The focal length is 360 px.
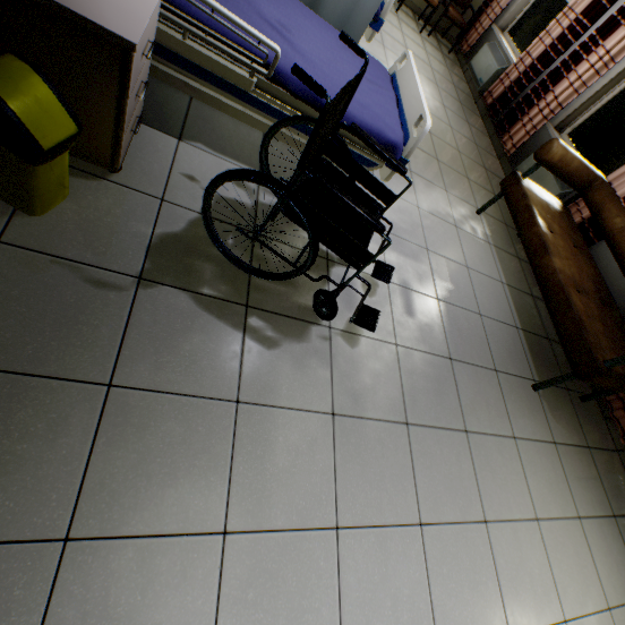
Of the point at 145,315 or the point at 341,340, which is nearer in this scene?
the point at 145,315

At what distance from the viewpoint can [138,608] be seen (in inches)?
46.1

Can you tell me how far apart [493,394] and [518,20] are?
20.9 ft

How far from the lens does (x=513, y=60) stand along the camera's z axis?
205 inches

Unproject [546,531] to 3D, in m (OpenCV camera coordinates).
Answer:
(1.48, 1.39, 2.21)

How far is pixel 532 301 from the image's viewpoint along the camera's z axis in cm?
360

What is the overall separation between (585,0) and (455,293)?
175 inches

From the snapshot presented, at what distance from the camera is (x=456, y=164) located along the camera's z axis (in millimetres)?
4225

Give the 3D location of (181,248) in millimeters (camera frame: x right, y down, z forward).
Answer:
(-650, -319, 1853)

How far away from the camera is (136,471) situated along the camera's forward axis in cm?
133

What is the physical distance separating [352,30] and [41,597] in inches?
155

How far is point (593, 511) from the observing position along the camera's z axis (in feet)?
8.33

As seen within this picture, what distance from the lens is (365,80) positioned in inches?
94.1

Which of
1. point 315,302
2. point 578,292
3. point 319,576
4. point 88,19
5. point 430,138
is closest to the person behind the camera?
point 88,19

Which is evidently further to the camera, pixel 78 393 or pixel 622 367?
pixel 622 367

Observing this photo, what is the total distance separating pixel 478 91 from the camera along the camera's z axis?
5716 mm

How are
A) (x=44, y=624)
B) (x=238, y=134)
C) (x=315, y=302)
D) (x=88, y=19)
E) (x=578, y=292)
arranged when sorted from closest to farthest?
(x=44, y=624) → (x=88, y=19) → (x=315, y=302) → (x=238, y=134) → (x=578, y=292)

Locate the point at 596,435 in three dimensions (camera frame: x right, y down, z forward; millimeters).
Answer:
(2485, 1076, 3037)

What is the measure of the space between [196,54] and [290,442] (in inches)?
75.4

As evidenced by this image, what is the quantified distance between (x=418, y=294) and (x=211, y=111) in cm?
190

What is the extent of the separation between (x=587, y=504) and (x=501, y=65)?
19.8ft

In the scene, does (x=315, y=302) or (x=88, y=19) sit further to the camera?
(x=315, y=302)

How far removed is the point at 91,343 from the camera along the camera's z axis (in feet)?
4.78
